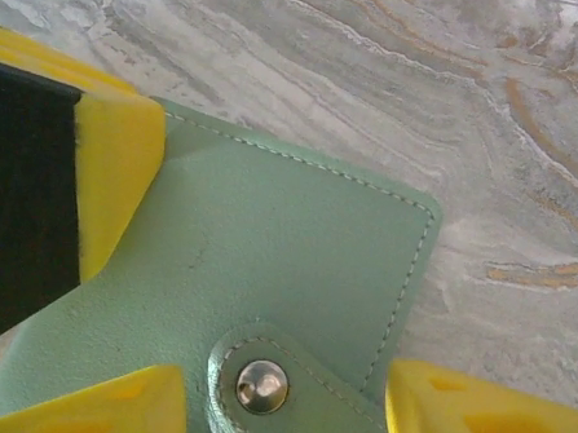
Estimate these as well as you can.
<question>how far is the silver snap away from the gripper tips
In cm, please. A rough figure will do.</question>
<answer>1 centimetre</answer>
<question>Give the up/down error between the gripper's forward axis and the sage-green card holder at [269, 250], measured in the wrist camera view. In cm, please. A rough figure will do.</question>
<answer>Up by 1 centimetre</answer>
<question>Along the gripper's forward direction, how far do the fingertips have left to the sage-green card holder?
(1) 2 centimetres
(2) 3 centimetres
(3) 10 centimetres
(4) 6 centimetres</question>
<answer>2</answer>
